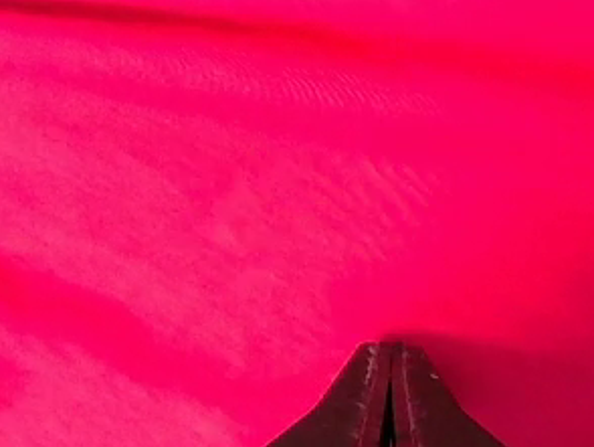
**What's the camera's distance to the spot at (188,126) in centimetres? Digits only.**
14.9

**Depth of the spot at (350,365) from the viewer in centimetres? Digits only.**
12.8

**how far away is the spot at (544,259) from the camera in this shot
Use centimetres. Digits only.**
12.8

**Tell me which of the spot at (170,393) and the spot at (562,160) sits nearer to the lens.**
spot at (562,160)

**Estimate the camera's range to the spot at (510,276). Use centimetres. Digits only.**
13.1

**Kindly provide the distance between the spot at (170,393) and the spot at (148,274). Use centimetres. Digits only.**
2.6

